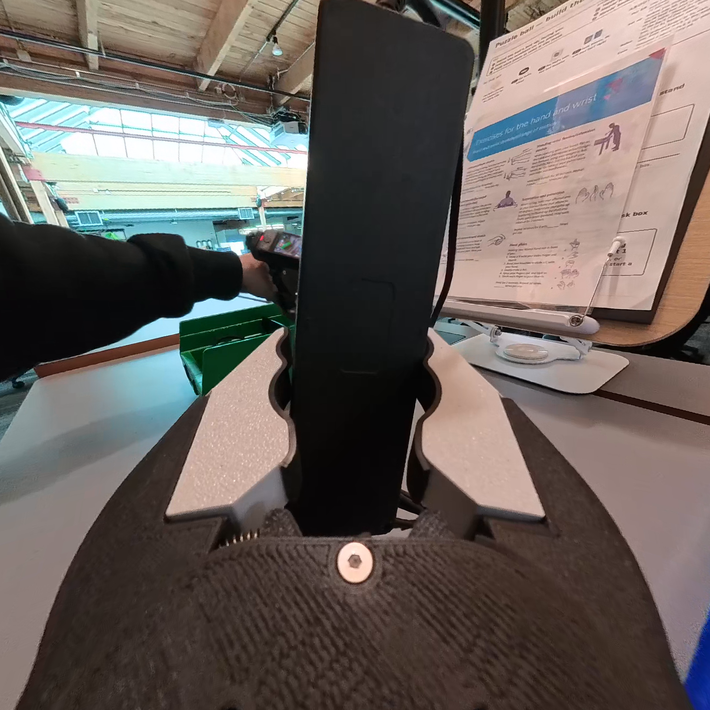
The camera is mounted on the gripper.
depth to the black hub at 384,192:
88mm.
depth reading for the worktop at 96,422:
407mm.
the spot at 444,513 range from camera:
69mm.
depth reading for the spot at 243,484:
66mm.
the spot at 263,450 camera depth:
73mm.
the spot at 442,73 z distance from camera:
82mm.
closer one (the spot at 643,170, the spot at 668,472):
The spot at 668,472.
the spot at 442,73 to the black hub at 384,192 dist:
34mm.
